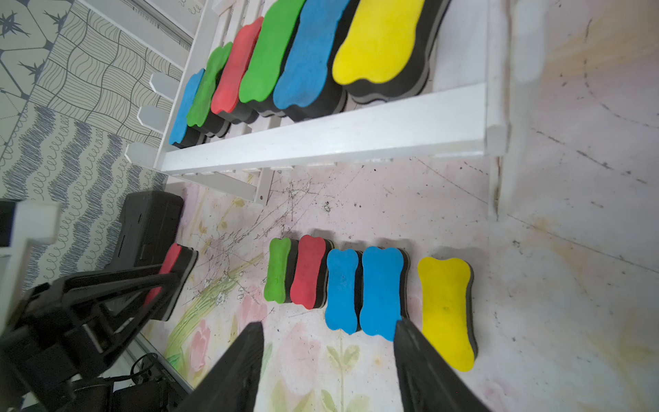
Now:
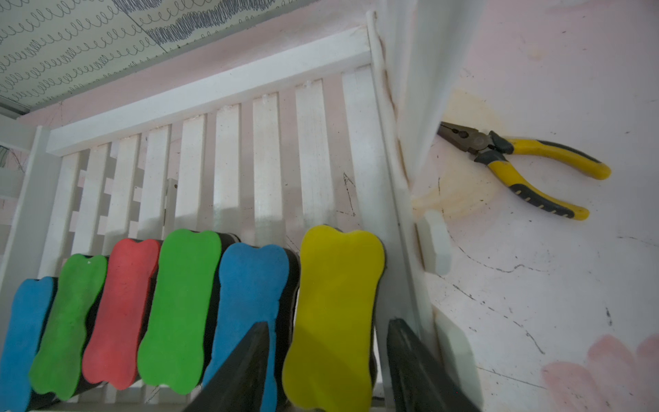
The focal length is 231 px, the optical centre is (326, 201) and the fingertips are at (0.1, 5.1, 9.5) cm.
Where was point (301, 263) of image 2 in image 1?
out of view
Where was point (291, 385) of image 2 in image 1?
[339, 68]
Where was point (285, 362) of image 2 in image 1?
[337, 53]
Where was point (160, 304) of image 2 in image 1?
[257, 51]
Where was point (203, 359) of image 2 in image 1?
[278, 74]
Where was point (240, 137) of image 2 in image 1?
out of view
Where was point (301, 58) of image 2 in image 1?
out of view
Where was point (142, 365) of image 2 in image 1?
[241, 92]
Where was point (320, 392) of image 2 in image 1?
[363, 63]
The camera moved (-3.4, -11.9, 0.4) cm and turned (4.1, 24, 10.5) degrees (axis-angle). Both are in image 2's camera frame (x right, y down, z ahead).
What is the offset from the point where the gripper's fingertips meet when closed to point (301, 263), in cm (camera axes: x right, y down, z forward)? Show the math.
Same point in image 1: out of view, so can't triangulate
Depth ≈ 10.9 cm
Right of the camera ≈ -1.1 cm
Down from the camera ≈ 2.7 cm
From the fingertips = (right, down, depth) - fingertips = (-1.1, 2.7, 10.9) - (0.1, 5.1, 9.5) = (-1.2, -2.4, 1.4) cm
Between the fingers? no
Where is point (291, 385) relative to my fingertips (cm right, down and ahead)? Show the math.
Same point in image 1: (339, 68)
Lens distortion: small
Corrected for the turn = (339, 68) rotated by (-4.1, -24, -10.5) degrees = (215, 88)
Disparity in y = 88 - 385 = -297 px
Pixels from centre = 88 - 201 = -113 px
Depth = (focal length * move down - pixels from centre * move ahead) / disparity = (231 * (-11.9) - (-113) * 0.4) / (-297) = (-2748.9 - (-45.2)) / (-297) = -2703.7 / (-297) = 9.1 cm
Right of the camera ≈ -1.4 cm
Down from the camera ≈ 6.8 cm
From the fingertips = (right, down, depth) - fingertips = (-1.4, 6.8, 9.1) - (0.1, 5.1, 9.5) = (-1.5, 1.7, -0.4) cm
Between the fingers? maybe
